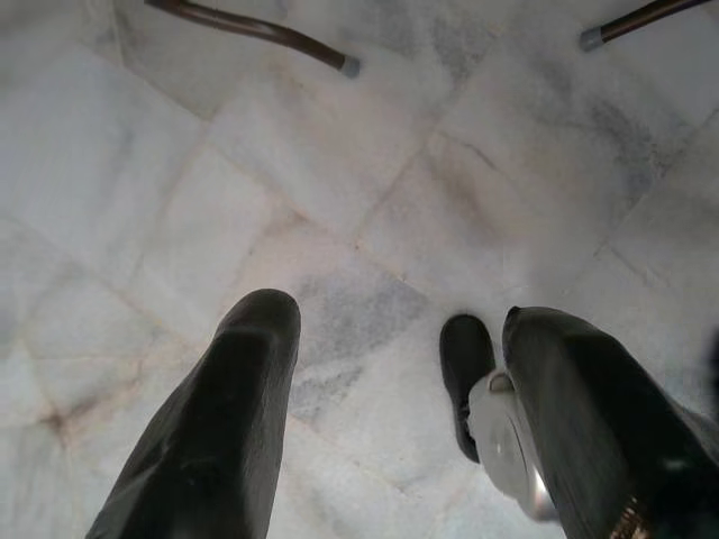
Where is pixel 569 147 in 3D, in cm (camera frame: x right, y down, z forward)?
(28.2, -16.6, 62.3)

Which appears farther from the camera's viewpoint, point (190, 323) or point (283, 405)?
point (190, 323)

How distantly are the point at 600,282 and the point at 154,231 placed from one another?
647 millimetres

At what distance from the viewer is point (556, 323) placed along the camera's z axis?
0.276ft

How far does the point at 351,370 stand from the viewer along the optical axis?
2.153ft

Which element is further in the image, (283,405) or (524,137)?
(524,137)

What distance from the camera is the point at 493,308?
2.082ft

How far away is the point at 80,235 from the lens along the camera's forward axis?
0.70 metres

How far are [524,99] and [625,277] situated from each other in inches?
11.05

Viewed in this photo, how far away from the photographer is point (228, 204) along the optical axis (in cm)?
67.5

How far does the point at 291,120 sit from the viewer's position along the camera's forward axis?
0.66 m

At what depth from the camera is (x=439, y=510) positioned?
2.098ft

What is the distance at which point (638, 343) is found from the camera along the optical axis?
613 mm

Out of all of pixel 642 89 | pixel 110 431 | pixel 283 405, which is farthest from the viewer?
pixel 110 431

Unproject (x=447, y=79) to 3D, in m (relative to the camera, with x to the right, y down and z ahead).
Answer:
(0.118, -0.266, 0.639)

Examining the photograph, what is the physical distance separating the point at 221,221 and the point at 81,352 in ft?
0.99

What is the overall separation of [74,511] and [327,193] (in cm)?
63.2

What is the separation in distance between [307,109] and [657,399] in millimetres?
658

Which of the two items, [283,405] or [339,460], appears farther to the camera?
[339,460]

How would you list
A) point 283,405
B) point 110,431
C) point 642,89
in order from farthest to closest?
point 110,431, point 642,89, point 283,405

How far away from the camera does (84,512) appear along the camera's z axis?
70.6 centimetres

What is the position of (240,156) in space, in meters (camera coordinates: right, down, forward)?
(-0.181, -0.165, 0.672)

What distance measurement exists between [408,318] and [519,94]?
34.7 cm
